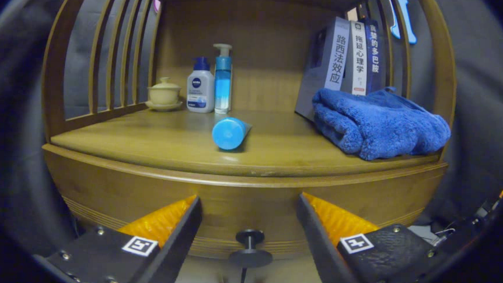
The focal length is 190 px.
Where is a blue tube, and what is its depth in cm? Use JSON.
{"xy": [230, 133], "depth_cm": 18.1}
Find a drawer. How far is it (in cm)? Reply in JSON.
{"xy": [247, 203], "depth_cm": 14.3}
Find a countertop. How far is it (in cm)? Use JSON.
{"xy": [153, 142], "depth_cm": 19.4}
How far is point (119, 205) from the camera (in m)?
0.143
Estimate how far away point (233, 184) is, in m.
0.140
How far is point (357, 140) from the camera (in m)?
0.182
